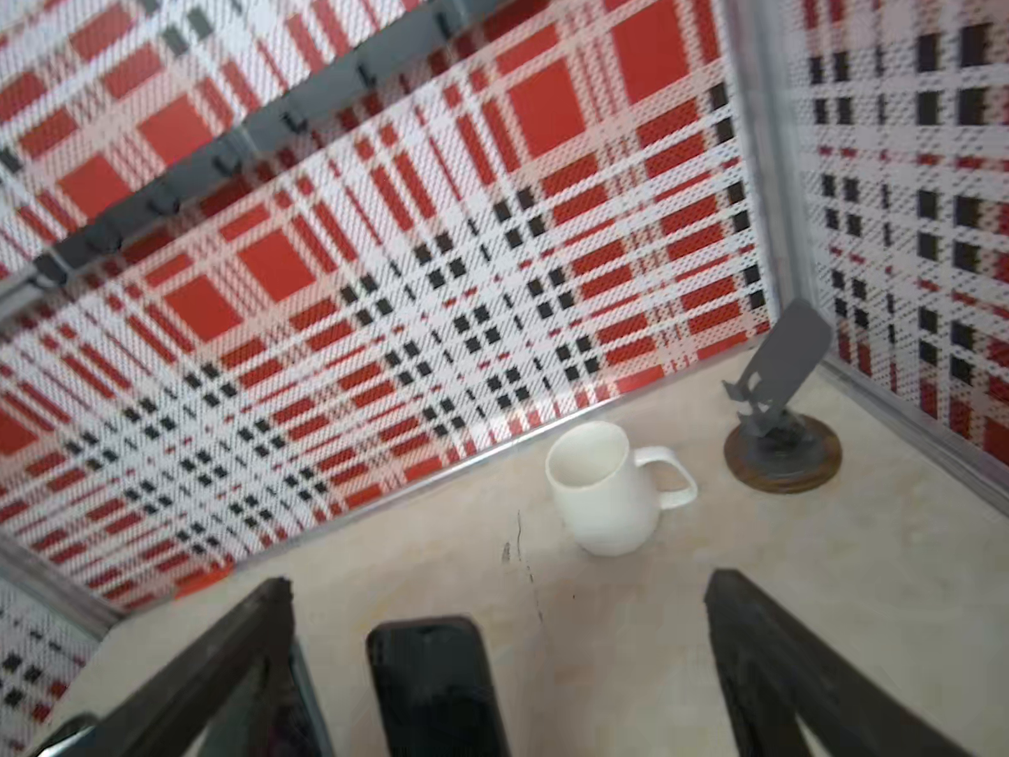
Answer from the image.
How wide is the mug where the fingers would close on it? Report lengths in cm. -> about 10.2 centimeters
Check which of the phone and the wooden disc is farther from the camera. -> the wooden disc
